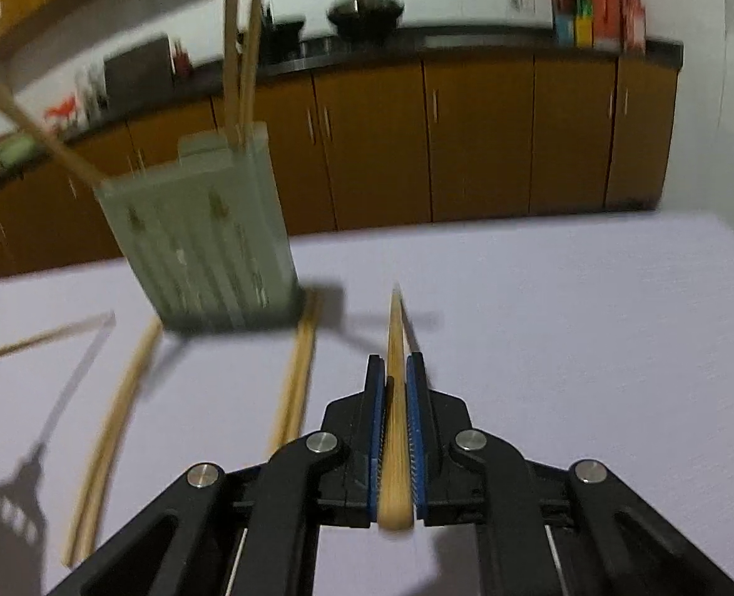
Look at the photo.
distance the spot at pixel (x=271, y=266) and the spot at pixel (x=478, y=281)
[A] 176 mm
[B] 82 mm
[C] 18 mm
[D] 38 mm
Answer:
[A] 176 mm
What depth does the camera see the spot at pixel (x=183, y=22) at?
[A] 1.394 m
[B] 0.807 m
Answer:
[A] 1.394 m
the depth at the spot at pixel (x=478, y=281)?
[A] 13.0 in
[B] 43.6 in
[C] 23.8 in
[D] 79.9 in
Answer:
[A] 13.0 in
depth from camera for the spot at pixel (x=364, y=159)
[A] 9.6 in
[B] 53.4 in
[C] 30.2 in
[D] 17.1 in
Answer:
[B] 53.4 in
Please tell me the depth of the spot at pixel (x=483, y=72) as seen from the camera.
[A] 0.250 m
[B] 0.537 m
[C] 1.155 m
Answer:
[C] 1.155 m
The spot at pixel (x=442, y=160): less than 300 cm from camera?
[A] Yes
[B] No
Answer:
[A] Yes
